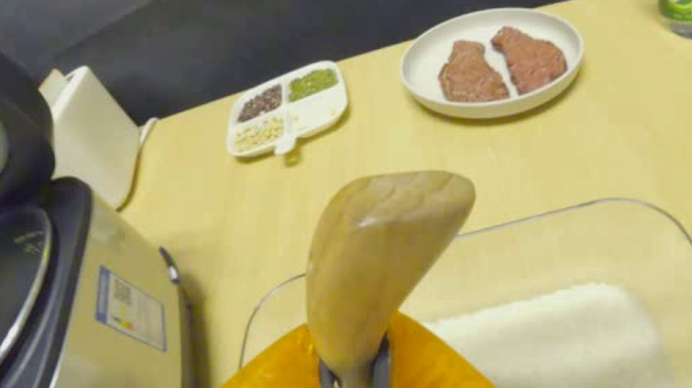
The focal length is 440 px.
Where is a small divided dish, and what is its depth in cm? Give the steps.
Location: (293, 106)
Edge pixels: (225, 138), (344, 89)
Apparent size = √((344 - 225)² + (138 - 89)²) = 129 px
True size ≈ 16.6 cm
Depth = focal length · true size / apparent size = 440 · 16.6 / 129 = 56.6 cm
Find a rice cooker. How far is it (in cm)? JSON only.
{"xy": [48, 343], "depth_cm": 15.7}
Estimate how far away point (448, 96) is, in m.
0.45
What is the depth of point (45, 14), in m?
0.59
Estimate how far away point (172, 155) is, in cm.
58.4
